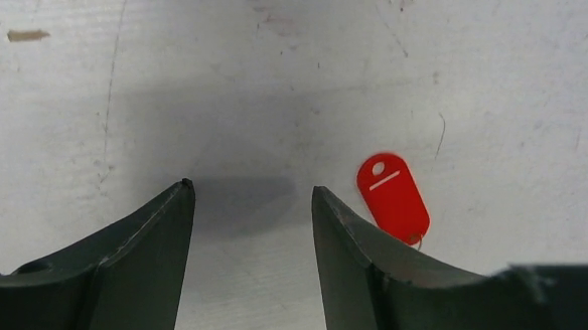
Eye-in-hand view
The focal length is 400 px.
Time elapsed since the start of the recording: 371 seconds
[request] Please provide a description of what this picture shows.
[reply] Two black gripper fingers are positioned above a scuffed, pale grey surface on which a small, flat red piece with a hole and a slot lies to the right.
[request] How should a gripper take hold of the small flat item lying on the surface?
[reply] Pinch it gently by its opposite edges.
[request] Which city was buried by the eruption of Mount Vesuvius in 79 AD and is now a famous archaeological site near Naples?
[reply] The city was Pompeii.
[request] For the next grasp on the tan fleck seen at (27, 35), shift left or shift right? Reply in plain English.
[reply] Left!
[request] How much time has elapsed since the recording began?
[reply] A total of 371 seconds has elapsed since the recording began.
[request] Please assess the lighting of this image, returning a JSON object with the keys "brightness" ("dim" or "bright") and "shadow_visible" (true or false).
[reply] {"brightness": "dim", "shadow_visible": true}
[request] How far must the jaws travel forward to reach the level of the tan fleck seen at (27, 35)? Reply in plain English.
[reply] 1.1 inches forward.
